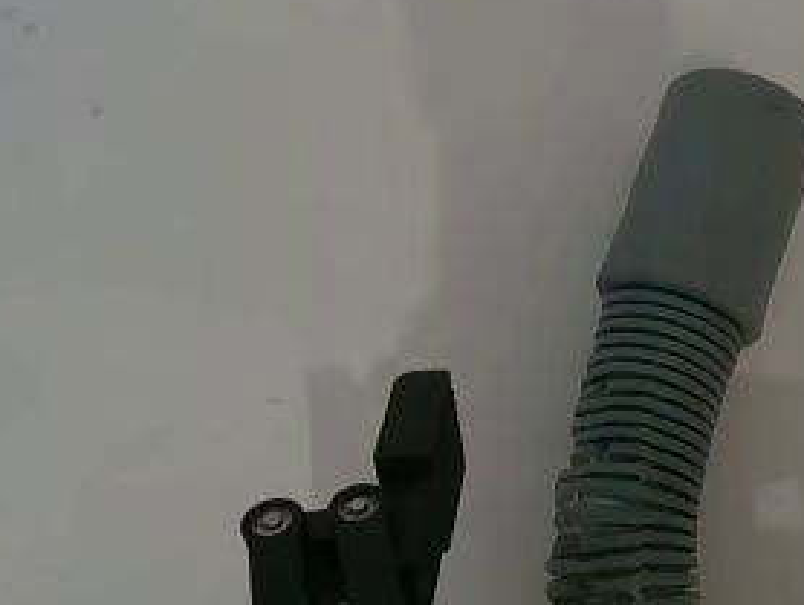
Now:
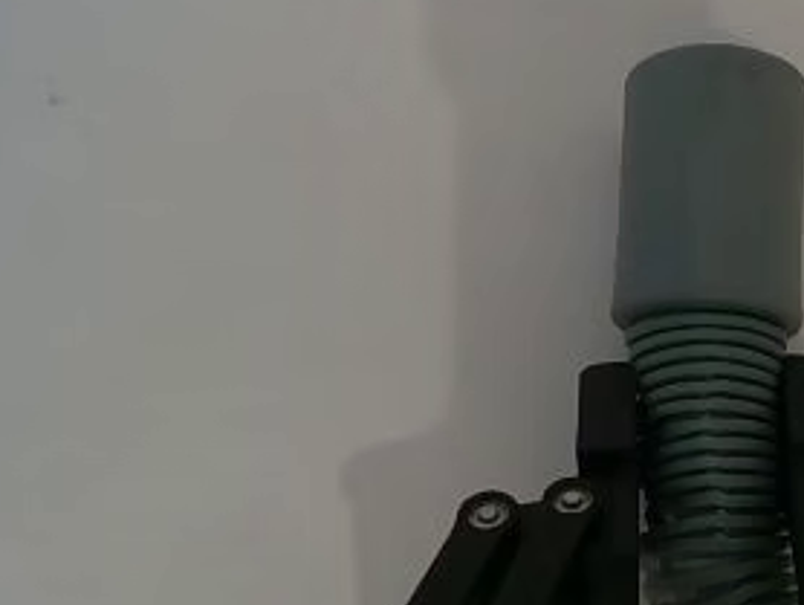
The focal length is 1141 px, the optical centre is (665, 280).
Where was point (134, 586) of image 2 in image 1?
[178, 563]
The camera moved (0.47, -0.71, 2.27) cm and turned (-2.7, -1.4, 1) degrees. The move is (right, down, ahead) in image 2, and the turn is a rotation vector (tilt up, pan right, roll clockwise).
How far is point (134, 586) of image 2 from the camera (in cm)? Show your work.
Same point in image 1: (178, 563)
Lens distortion: small
With the camera's turn undone = (178, 563) rotated by (2.7, 1.4, -1) degrees = (220, 512)
Parallax in x = 220 - 134 = 86 px
Pixels from centre = 220 - 665 = -445 px
Depth = (focal length * move right - pixels from centre * move ahead) / parallax = (1141 * 0.47 - (-445) * 2.27) / 86 = (536.27 - (-1010.15)) / 86 = 1546.42 / 86 = 18.0 cm
